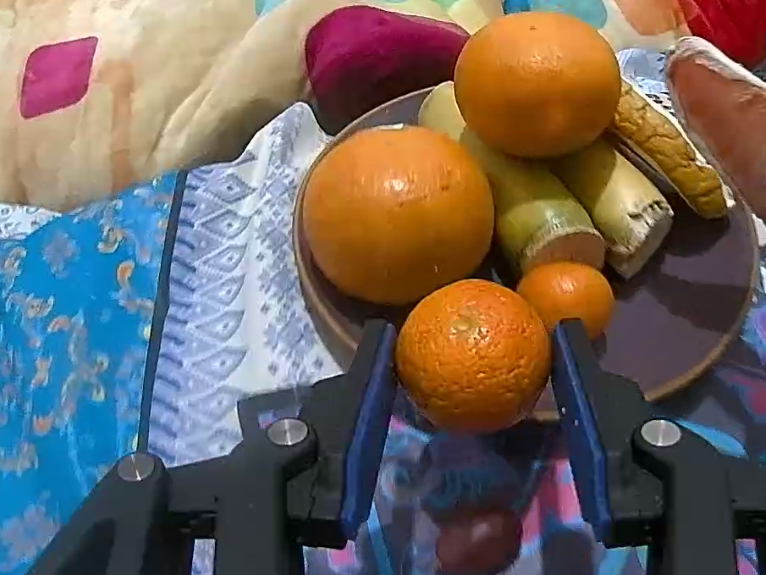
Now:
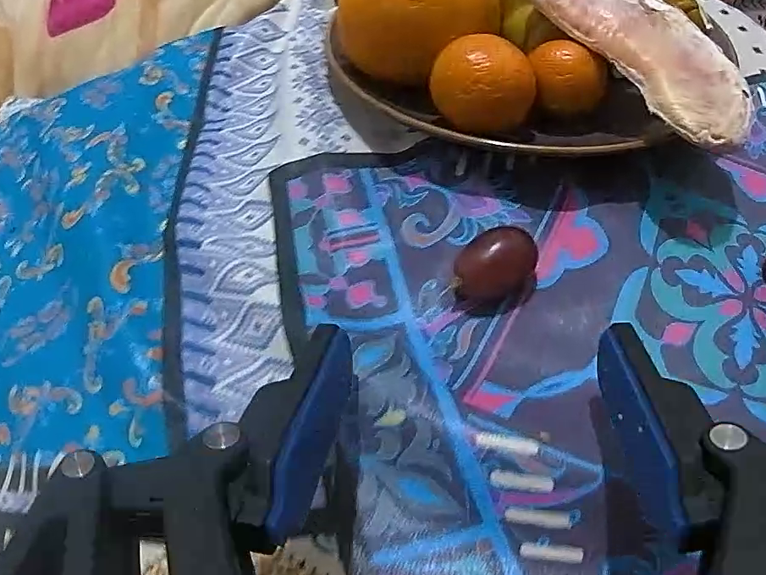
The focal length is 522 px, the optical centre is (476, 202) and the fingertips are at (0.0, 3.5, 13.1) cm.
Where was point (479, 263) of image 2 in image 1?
[461, 552]
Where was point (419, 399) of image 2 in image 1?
out of view
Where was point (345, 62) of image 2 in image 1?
[315, 268]
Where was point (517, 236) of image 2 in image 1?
[501, 519]
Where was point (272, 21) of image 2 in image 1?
[239, 176]
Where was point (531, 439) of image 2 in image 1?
out of view
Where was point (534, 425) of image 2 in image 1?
out of view
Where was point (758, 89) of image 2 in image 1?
out of view
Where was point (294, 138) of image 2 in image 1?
[263, 362]
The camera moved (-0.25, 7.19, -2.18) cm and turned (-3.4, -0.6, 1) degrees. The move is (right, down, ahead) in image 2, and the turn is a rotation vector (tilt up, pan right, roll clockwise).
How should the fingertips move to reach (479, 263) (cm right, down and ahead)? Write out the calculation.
Same point in image 1: (461, 552)
Lens distortion: too large to triangulate
Depth ≈ 14.9 cm
Right of the camera = (x - centre x) · depth / focal length = (479 - 476) · 14.9 / 522 = 0.1 cm
Down from the camera = (y - centre y) · depth / focal length = (263 - 202) · 14.9 / 522 = 1.7 cm
Offset = (right, down, depth) - fingertips = (0.1, 1.7, 14.9) - (0.0, 3.5, 13.1) = (0.1, -1.8, 1.8) cm
Between the fingers? no
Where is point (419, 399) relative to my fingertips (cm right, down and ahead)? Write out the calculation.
Same point in image 1: out of view, so can't triangulate
Depth ≈ 12.9 cm
Right of the camera ≈ -1.5 cm
Down from the camera ≈ 5.1 cm
Offset = (right, down, depth) - fingertips = (-1.5, 5.1, 12.9) - (0.0, 3.5, 13.1) = (-1.5, 1.6, -0.2) cm
Between the fingers? maybe
